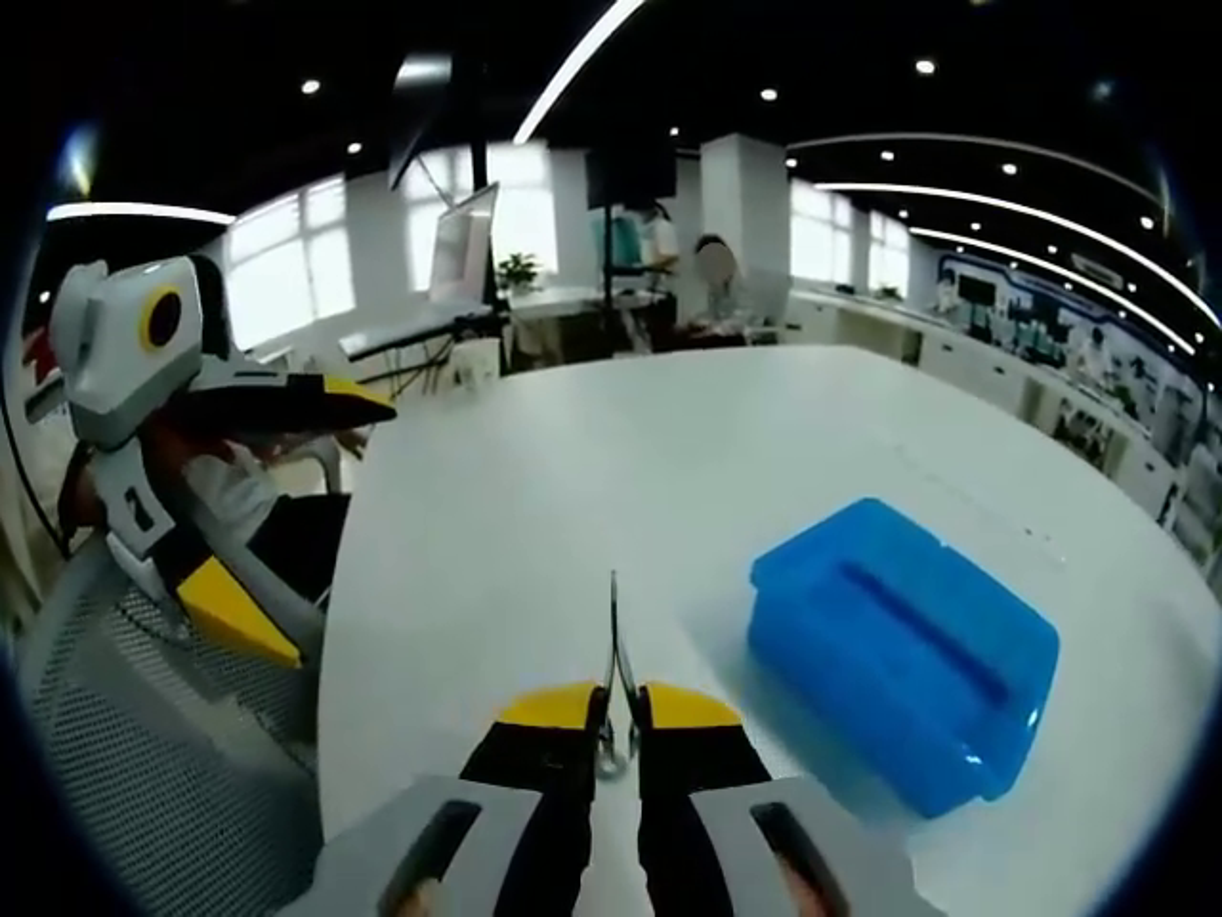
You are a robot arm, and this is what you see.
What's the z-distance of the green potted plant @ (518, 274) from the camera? About 2.722 m
